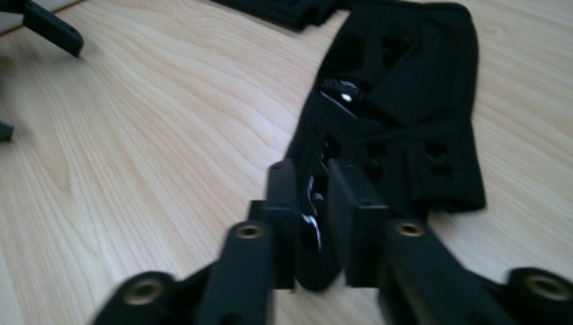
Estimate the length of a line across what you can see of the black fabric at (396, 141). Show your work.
Real size ≈ 10.0 cm
Endpoints: (289, 147), (474, 138)
Size in pixels = sqrt((474 - 289)^2 + (147 - 138)^2) = 185 px
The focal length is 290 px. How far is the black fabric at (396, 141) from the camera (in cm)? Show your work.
Depth = focal length * real size / size in pixels = 290 * 10.0 / 185 = 15.7 cm
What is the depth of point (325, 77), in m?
0.19
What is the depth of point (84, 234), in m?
0.16
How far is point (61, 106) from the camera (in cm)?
21.6
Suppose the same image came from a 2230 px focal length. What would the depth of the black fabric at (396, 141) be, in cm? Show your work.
Depth = focal length * real size / size in pixels = 2230 * 10.0 / 185 = 120.5 cm
